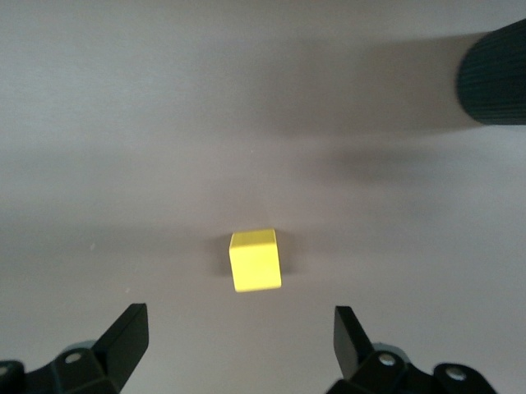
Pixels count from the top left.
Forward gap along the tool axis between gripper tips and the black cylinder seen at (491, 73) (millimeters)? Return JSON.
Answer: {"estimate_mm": 139}
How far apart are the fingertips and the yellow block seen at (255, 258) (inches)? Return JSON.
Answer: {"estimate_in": 6.5}
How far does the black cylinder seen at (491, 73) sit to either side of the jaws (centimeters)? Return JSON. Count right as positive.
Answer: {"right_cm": 21.8}
